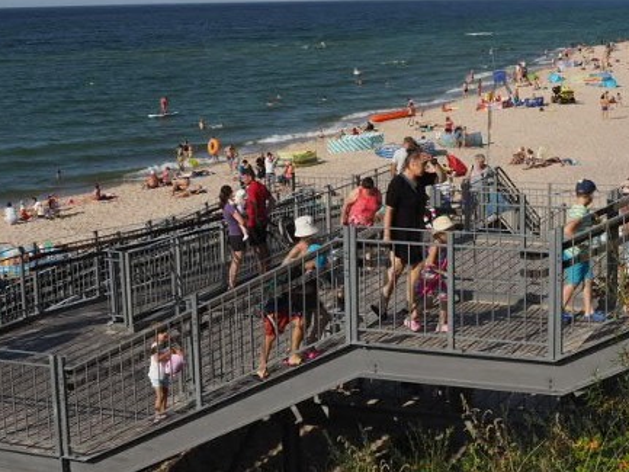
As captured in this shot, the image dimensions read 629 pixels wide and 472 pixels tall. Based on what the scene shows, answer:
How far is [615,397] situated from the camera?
944 centimetres

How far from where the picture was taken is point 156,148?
183 ft

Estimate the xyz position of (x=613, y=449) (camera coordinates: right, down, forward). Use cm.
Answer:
(222, 159, 895)

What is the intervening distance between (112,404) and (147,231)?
5881mm

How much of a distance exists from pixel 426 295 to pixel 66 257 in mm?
7095

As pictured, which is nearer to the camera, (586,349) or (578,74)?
(586,349)

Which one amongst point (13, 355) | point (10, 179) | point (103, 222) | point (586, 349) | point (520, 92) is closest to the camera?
point (586, 349)

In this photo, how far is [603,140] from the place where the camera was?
48.1 metres

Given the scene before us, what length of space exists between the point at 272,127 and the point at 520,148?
2189cm

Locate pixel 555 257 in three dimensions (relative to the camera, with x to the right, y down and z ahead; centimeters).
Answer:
(187, 17, 936)

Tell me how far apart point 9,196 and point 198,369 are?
35.2 meters

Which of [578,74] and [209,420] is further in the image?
[578,74]

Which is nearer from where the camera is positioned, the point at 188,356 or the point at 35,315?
the point at 188,356

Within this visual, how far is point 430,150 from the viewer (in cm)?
3358

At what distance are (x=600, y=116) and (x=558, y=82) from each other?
1882cm

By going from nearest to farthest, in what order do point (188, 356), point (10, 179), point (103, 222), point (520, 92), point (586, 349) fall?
point (586, 349) → point (188, 356) → point (103, 222) → point (10, 179) → point (520, 92)

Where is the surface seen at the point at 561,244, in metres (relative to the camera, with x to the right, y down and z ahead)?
(1.94, 0.07, 9.47)

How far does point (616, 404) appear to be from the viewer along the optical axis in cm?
927

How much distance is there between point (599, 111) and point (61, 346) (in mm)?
47665

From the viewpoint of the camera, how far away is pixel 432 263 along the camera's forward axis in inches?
414

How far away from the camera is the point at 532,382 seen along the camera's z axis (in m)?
9.78

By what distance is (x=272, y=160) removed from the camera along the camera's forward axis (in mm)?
38531

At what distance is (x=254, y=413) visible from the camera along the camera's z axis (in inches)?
424
